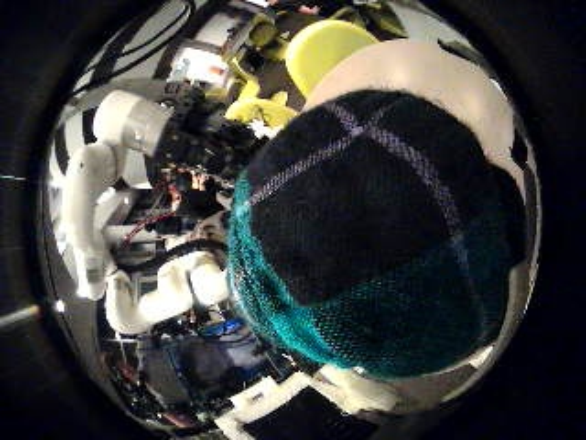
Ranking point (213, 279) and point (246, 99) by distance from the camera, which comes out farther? point (246, 99)
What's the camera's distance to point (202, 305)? about 29.8 cm
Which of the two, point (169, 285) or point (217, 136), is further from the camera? point (169, 285)
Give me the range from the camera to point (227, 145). about 14.8 cm
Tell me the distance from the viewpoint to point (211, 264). about 35.4 cm
